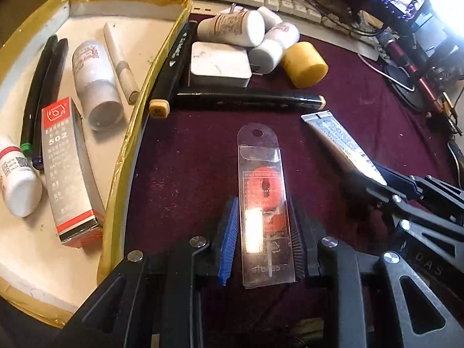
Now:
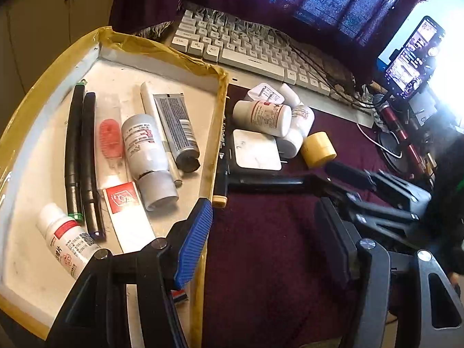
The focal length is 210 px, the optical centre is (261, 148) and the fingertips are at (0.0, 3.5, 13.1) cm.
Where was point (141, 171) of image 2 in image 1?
[83, 86]
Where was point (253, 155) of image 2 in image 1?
[213, 62]
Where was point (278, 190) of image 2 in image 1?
[249, 105]
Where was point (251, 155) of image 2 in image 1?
[210, 62]
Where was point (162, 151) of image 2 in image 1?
[107, 65]
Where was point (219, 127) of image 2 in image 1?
[173, 40]
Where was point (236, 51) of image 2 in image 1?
out of view
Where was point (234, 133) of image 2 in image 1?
[193, 45]
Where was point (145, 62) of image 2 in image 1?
[111, 6]
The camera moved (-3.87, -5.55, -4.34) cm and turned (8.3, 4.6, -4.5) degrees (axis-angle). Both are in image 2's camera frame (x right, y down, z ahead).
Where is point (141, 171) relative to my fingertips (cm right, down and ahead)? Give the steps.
Same point in image 1: (83, 86)
Lens distortion: too large to triangulate
Depth ≈ 13.8 cm
Right of the camera ≈ -9.0 cm
Down from the camera ≈ 1.7 cm
Offset = (right, down, depth) − fingertips = (-9.0, 1.7, 13.8) − (0.0, 3.5, 13.1) = (-9.0, -1.8, 0.7) cm
If I closed now, would that point be between the fingertips? no
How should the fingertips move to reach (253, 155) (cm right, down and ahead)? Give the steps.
Same point in image 1: (213, 62)
Lens distortion: too large to triangulate
Depth ≈ 20.4 cm
Right of the camera = (x − centre x) × depth / focal length = (253 − 261) × 20.4 / 210 = -0.8 cm
Down from the camera = (y − centre y) × depth / focal length = (155 − 148) × 20.4 / 210 = 0.7 cm
Offset = (right, down, depth) − fingertips = (-0.8, 0.7, 20.4) − (0.0, 3.5, 13.1) = (-0.8, -2.8, 7.3) cm
If I closed now, would that point be between the fingertips? no
